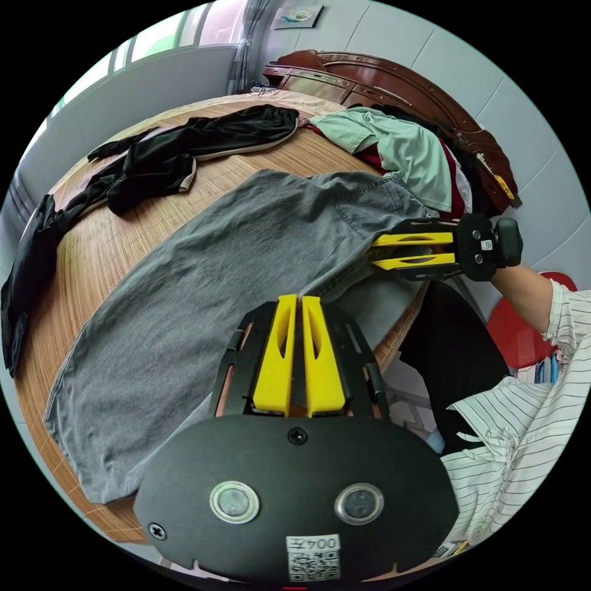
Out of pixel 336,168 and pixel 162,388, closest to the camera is pixel 162,388.
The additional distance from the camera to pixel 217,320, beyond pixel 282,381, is 5.8 inches.
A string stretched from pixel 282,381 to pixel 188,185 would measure 17.1 inches.
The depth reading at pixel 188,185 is 11.5 inches.
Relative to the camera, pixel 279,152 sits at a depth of 16.8 inches.
